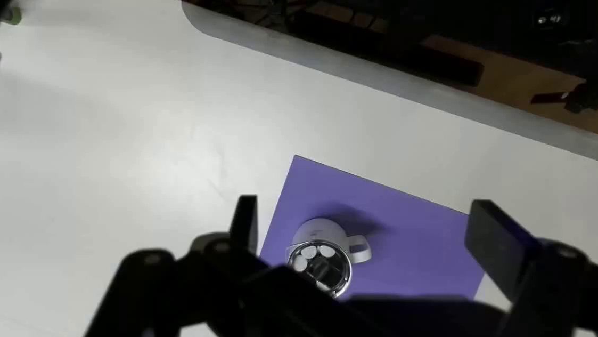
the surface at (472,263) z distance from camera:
0.59 m
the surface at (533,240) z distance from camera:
0.13 m
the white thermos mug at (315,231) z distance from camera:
0.53 m
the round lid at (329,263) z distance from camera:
0.51 m
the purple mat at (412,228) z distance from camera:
0.59 m
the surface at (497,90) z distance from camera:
1.41 m
